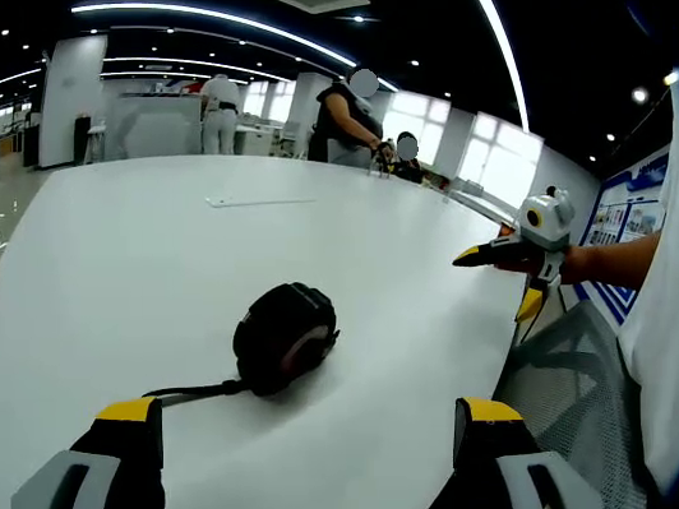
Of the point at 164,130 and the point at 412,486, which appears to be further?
the point at 164,130

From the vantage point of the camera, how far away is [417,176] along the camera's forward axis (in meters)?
2.185

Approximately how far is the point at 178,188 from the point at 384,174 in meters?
1.437

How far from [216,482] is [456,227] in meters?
1.103

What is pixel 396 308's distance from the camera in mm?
378

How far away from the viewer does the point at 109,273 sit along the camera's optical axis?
25.2 centimetres

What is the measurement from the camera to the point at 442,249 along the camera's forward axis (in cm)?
69.9

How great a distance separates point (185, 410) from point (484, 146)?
6.287 metres

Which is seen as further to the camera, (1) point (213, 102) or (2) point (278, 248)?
(1) point (213, 102)

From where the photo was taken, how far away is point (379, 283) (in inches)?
16.87

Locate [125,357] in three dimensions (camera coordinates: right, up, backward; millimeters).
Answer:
(-191, -89, -173)

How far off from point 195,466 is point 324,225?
520mm

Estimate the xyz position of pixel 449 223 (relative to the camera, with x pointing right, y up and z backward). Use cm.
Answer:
(46.3, 13.5, -106.5)

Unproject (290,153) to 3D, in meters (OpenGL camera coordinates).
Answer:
(-0.946, 2.024, -5.062)

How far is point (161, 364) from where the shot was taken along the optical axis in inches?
7.27

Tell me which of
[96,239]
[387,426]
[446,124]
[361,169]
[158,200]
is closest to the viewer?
[387,426]

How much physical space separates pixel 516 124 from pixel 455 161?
5.774 ft

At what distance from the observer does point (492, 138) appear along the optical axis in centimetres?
476.2

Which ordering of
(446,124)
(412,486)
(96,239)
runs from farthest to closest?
(446,124)
(96,239)
(412,486)

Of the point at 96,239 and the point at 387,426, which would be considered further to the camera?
the point at 96,239

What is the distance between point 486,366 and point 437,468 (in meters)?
0.189

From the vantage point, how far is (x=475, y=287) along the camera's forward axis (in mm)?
543

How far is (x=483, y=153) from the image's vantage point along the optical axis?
4.962m
